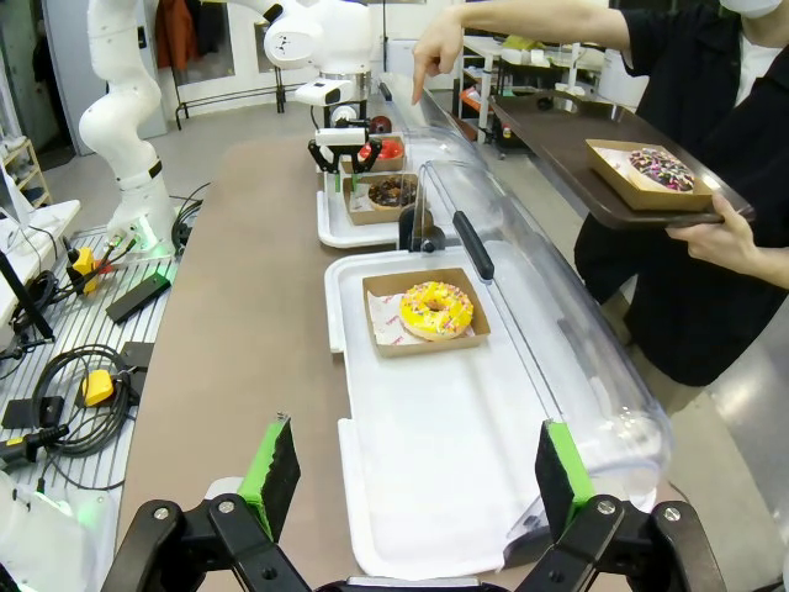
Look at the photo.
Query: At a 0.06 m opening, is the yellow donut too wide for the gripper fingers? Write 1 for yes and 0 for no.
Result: 1
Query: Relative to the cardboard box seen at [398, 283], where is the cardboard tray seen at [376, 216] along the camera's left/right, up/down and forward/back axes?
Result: 0.037 m to the left; 0.121 m up; 0.135 m forward
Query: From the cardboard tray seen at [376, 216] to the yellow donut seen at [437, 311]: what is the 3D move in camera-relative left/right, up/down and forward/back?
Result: 0.085 m to the right; 0.159 m down; 0.182 m back
